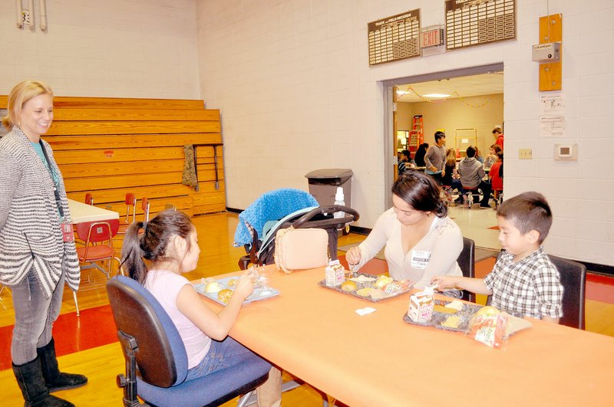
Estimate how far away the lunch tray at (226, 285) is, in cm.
209.0
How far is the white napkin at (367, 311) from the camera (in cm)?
185.4
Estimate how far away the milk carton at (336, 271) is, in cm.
218.0
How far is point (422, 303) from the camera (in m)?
1.696
